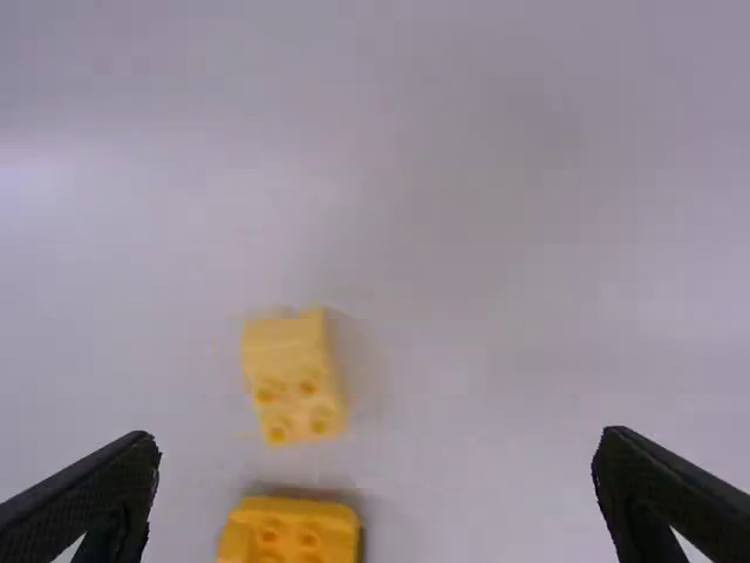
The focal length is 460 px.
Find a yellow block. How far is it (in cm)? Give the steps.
Pixel: (266, 530)
Edges: (224, 529), (359, 529)
Apparent size = 359 − 224 = 135 px
True size ≈ 5.2 cm
Distance = focal length × true size / apparent size = 460 × 5.2 / 135 = 17.7 cm
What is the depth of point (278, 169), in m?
0.167
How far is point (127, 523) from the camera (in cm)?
8.4
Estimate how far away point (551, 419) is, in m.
0.184
